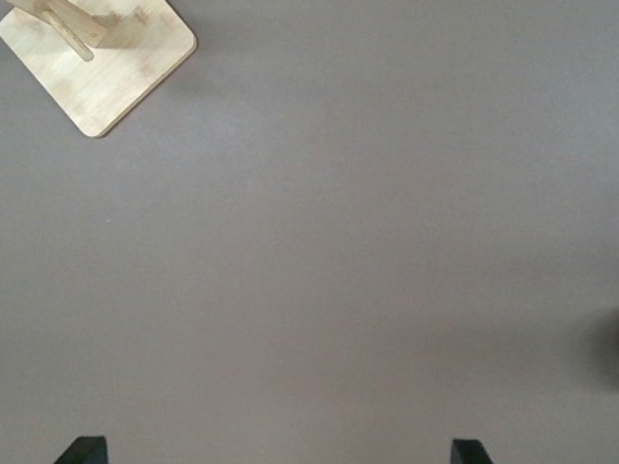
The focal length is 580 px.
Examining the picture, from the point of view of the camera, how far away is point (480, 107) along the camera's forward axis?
61.1 centimetres

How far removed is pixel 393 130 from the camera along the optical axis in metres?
0.620

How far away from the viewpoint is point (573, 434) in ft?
2.066

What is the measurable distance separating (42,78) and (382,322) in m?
0.458

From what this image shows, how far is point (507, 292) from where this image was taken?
0.624 m

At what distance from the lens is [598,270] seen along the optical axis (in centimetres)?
61.4

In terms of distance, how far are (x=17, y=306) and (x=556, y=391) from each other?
24.34 inches

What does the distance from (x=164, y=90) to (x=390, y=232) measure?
0.951 feet

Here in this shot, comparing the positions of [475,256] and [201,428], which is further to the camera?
[201,428]

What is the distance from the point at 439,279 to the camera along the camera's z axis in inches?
24.74

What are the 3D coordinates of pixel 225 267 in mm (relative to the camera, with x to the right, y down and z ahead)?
(-93, 39, 646)

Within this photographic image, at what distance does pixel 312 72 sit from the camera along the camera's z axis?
62.2cm

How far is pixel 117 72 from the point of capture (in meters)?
0.631

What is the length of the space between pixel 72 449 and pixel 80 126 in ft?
1.835

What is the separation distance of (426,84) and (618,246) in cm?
26.6

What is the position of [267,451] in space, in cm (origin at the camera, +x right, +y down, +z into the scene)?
(-4.8, 25.3, 65.9)

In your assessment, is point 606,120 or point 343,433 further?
point 343,433

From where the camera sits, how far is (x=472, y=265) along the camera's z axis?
62.4 cm

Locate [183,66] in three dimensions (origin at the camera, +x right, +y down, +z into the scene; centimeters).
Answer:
(-13.6, -17.8, 63.2)

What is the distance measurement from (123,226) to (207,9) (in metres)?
0.253

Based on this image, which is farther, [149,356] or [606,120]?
[149,356]
